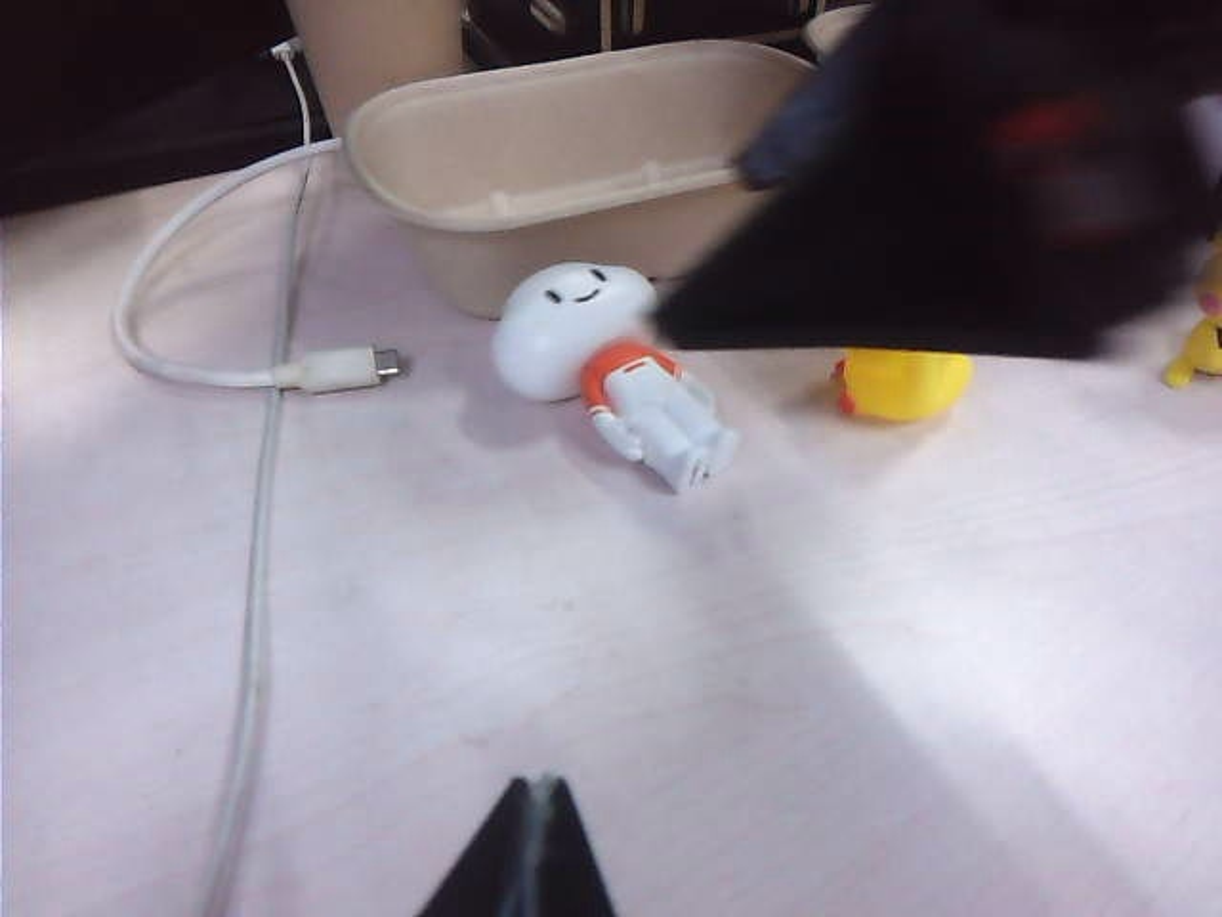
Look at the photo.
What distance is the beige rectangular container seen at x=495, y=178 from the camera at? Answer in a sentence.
In camera coordinates, the beige rectangular container seen at x=495, y=178 has a depth of 35.5 cm.
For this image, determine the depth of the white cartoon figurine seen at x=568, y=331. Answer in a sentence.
The camera is separated from the white cartoon figurine seen at x=568, y=331 by 25.4 cm.
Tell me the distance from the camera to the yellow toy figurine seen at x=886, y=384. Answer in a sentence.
From the viewpoint of this photo, the yellow toy figurine seen at x=886, y=384 is 25.2 cm away.
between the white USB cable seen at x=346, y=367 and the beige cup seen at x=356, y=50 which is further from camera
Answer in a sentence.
Of the white USB cable seen at x=346, y=367 and the beige cup seen at x=356, y=50, the one sitting further away is the beige cup.
